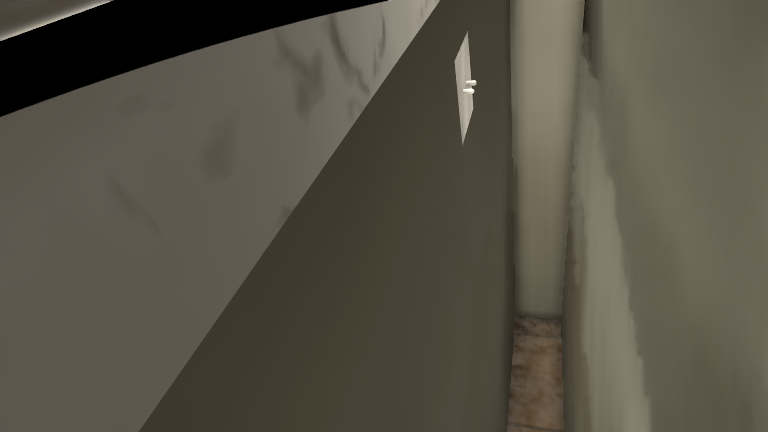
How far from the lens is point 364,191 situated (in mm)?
183

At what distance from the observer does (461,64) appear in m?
0.392

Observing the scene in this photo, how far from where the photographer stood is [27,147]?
63 mm

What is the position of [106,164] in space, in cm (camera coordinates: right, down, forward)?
(-4.6, -0.9, 7.4)

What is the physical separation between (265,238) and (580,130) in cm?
89.0

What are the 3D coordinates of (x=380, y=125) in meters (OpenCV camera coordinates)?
(-0.002, -0.041, 0.200)

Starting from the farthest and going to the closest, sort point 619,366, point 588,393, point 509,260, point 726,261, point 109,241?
point 509,260 > point 588,393 > point 619,366 > point 726,261 > point 109,241

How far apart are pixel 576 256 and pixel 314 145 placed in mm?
868

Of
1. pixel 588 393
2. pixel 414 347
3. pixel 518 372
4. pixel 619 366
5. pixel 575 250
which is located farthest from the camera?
pixel 518 372

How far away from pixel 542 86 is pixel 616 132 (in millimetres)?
578

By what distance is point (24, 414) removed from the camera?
63 mm

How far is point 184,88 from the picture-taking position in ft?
0.295

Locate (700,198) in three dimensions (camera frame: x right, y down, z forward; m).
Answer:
(0.150, -0.008, 0.211)

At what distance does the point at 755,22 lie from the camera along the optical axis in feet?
0.526

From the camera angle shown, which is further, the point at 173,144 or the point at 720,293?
the point at 720,293

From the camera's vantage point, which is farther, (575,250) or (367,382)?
(575,250)

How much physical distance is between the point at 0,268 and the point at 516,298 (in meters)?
1.460

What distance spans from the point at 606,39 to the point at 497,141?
223mm

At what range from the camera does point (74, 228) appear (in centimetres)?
6.9

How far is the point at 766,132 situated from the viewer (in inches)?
5.92

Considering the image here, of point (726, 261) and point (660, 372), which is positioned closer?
point (726, 261)

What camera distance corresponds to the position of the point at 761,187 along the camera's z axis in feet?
0.501

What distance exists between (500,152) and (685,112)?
553 millimetres
